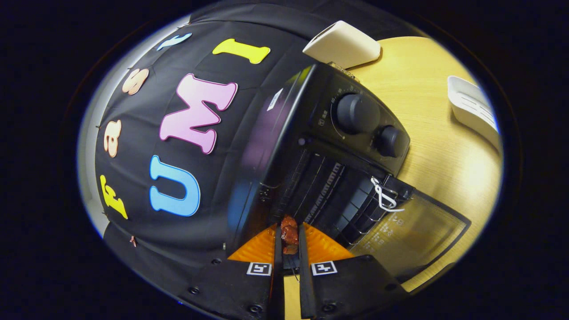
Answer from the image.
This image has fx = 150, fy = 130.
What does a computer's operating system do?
It manages the computer's hardware and lets other programs run on it.
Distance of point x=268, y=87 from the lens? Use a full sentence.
From the lens, point x=268, y=87 is about 56.1 centimeters away.
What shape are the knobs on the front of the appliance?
The knobs are round.
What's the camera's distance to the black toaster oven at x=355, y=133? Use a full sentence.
The estimated depth of the black toaster oven at x=355, y=133 from the camera is 10.1 centimeters.
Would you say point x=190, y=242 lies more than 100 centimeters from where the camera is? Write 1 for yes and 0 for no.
0
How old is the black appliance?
Can't tell from the photo.
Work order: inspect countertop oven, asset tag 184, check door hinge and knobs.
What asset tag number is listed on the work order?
The asset tag number listed is 184.
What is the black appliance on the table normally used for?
It is normally used for toasting, baking or heating food.
